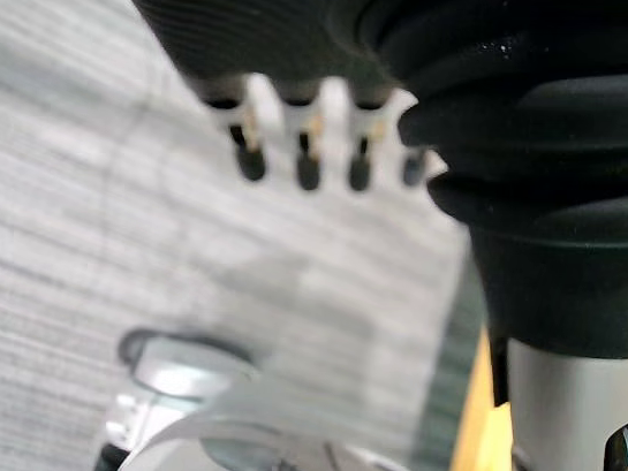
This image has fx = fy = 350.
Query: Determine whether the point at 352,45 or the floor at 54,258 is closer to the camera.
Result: The point at 352,45
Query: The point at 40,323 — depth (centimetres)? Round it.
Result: 48 cm
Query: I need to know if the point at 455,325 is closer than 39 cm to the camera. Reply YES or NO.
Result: NO
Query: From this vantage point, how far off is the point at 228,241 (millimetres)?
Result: 581 mm
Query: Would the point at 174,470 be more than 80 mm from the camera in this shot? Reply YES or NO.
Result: YES
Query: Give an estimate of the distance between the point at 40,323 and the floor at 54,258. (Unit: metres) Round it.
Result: 0.09 m
